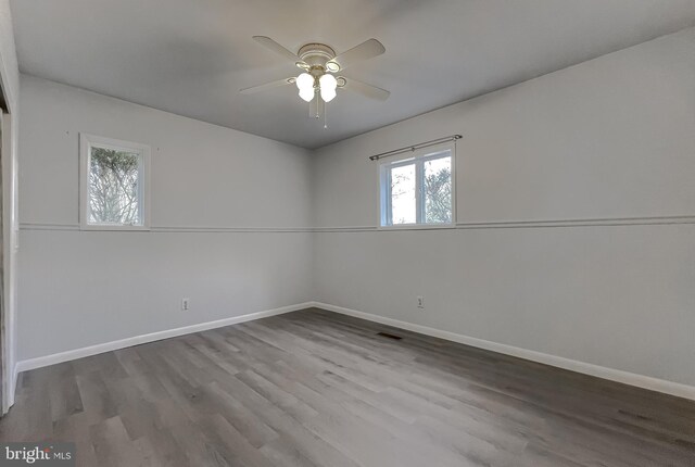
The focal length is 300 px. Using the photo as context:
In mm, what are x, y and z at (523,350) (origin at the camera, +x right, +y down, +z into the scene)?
(1673, 1106, 2889)

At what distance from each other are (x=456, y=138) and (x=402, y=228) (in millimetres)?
1230

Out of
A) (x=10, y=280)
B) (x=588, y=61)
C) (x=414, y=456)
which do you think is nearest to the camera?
(x=414, y=456)

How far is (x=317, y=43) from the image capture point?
225 centimetres

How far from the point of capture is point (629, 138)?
238 centimetres

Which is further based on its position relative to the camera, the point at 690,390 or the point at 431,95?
the point at 431,95

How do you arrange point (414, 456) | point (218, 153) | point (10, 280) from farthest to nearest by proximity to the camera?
point (218, 153)
point (10, 280)
point (414, 456)

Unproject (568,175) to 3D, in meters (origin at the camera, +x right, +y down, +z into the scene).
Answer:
(1.93, -0.51, 2.66)

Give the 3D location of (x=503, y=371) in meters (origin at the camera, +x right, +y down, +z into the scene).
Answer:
(1.33, 1.18, 2.60)

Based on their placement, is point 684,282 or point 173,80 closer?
point 684,282

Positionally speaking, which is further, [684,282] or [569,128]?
[569,128]

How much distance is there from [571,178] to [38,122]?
4774 mm

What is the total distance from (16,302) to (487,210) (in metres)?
4.35

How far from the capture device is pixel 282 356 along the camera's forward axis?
2971 millimetres

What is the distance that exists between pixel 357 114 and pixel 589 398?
3387mm

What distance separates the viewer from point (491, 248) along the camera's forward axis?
3129mm

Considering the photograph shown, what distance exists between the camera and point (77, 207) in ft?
9.70

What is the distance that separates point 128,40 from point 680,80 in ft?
13.2

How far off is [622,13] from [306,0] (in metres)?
2.05

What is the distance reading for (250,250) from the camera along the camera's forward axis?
4.34m

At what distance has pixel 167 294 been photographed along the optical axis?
354cm

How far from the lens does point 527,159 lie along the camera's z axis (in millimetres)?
2887

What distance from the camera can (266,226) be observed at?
4543 mm
